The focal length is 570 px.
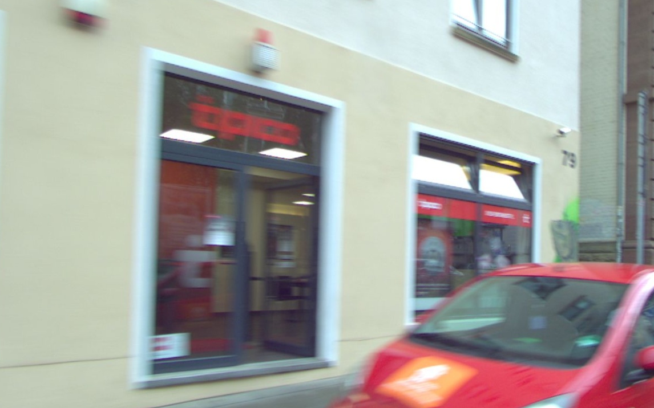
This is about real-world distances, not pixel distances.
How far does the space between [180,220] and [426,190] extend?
4840mm

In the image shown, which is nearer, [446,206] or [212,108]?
[212,108]

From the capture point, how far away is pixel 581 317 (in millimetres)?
4601

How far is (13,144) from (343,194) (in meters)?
3.31

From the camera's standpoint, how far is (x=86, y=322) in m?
4.72

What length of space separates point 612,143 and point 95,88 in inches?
444

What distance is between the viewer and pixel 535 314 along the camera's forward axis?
171 inches

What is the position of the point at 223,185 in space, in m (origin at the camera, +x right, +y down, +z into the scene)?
(-2.11, -0.35, 11.85)

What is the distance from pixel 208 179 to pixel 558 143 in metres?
6.18

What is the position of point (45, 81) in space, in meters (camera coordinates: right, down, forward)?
(-2.23, -0.93, 4.70)

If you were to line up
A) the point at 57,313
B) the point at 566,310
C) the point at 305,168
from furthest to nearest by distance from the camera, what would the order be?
the point at 305,168, the point at 566,310, the point at 57,313

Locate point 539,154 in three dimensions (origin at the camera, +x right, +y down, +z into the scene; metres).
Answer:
(3.44, -0.77, 9.09)

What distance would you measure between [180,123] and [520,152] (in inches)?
206

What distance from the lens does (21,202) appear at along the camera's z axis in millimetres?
4530

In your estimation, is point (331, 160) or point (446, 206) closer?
point (331, 160)

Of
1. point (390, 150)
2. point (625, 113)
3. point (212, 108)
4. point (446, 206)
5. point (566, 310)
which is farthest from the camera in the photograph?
point (625, 113)

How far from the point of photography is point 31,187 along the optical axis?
4578 mm

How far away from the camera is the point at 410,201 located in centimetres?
719

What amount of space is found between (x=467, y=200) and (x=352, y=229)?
2.24 metres

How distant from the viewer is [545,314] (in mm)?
4175

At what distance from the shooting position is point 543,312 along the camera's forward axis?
4.27 m

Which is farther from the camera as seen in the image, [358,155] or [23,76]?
[358,155]

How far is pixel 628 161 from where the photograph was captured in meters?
12.2
